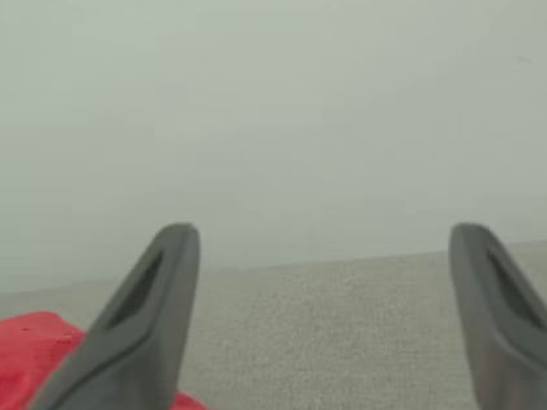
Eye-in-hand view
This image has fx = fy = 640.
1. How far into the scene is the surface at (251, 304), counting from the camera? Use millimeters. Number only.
427
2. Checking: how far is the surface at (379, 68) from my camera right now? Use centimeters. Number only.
56.5
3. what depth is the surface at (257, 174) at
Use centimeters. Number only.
62.6
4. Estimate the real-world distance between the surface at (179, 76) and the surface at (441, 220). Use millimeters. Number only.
285
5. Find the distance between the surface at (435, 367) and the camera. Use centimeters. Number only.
32.3
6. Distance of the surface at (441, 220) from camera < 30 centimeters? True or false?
false
